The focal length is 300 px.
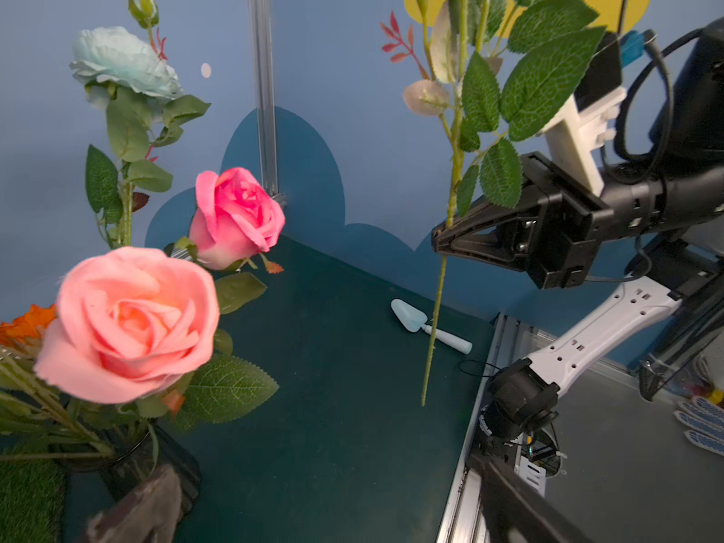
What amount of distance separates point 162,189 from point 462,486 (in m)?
0.552

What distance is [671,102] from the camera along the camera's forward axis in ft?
0.788

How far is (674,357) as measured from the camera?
2.133 feet

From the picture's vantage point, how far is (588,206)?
0.242m

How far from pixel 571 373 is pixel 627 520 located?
0.783 feet

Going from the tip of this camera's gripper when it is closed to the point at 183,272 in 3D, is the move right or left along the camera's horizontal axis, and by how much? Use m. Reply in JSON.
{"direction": "left", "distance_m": 0.062}

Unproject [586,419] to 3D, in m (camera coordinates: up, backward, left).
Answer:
(-0.263, -0.607, -0.419)

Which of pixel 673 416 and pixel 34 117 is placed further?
pixel 673 416

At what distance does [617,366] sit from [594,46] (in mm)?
759

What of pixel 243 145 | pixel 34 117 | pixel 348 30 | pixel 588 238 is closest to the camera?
pixel 588 238

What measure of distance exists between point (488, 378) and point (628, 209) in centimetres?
46.6

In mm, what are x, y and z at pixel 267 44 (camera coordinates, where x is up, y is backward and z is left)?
(469, -690, 216)

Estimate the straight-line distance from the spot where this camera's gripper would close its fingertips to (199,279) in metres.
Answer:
0.082

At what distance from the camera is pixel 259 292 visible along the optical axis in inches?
8.32

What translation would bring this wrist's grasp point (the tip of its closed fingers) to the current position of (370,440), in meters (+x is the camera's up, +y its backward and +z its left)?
(-0.211, -0.408, -0.023)

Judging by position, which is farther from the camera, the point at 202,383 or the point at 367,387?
the point at 367,387

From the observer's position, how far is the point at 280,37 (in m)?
0.688

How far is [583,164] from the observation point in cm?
23.3

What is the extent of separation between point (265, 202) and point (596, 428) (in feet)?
2.350

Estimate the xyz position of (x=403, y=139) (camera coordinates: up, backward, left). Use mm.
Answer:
(266, -699, -85)

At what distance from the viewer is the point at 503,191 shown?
0.678 feet

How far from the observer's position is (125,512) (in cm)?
6.0

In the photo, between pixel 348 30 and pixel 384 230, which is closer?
pixel 348 30

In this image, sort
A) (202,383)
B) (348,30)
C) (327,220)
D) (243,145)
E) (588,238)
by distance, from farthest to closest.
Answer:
(327,220) > (243,145) > (348,30) > (588,238) > (202,383)

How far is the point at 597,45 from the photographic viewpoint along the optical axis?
164 mm

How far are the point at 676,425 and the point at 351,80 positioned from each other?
909mm

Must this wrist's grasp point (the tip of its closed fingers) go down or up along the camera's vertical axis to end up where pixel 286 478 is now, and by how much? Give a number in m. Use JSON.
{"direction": "down", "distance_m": 0.237}
